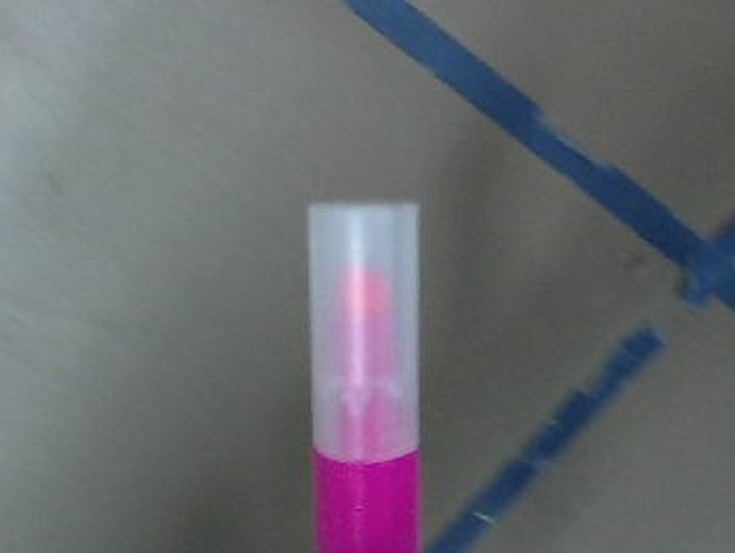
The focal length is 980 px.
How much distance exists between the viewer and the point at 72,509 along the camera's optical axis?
0.272 m

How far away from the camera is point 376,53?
9.66 inches

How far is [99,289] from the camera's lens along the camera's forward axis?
0.846ft

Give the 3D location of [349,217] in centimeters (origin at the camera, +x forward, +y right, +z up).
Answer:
(14.6, -0.3, 0.9)

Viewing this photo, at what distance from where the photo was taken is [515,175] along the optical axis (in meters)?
0.254

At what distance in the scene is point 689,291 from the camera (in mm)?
265

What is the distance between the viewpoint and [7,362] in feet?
0.857

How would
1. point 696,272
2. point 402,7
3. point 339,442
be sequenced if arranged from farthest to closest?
point 696,272 > point 402,7 > point 339,442

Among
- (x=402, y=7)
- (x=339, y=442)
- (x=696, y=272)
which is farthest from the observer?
(x=696, y=272)

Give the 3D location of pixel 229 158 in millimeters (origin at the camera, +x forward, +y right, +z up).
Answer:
(250, -35, 30)

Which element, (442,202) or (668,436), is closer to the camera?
(442,202)

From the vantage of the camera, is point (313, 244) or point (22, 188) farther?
point (22, 188)

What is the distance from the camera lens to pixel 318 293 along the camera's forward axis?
0.149 m

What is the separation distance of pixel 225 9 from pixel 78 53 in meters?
0.038

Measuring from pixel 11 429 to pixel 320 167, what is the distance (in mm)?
112

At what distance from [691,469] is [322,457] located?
0.542ft

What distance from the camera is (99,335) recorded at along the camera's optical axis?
261 mm

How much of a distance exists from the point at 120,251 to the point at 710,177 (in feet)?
0.504

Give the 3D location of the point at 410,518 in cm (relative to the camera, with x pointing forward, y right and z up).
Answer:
(14.8, 0.6, -3.6)

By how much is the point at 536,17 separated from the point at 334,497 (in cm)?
14.6

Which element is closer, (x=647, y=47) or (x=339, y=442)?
(x=339, y=442)

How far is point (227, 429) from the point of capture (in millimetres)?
269
